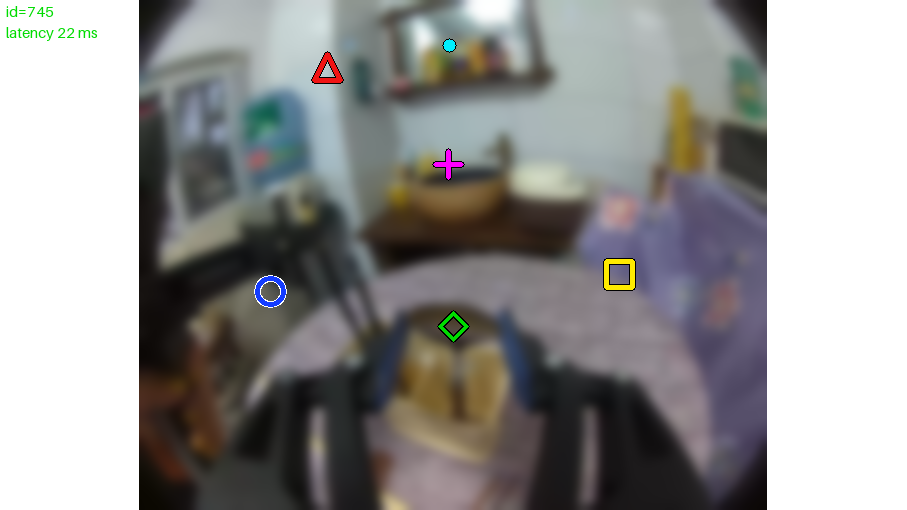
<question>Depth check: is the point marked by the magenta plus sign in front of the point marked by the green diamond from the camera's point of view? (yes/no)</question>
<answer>No</answer>
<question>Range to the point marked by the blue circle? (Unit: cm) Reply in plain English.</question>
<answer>Its depth is about 93.2 centimetres.</answer>
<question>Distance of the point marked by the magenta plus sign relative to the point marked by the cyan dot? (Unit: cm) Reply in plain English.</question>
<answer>I'd say 60.4 centimetres.</answer>
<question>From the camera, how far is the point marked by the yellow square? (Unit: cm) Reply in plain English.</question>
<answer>That's 57.4 centimetres.</answer>
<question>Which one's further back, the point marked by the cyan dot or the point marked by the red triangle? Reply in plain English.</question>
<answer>The point marked by the cyan dot is further away.</answer>
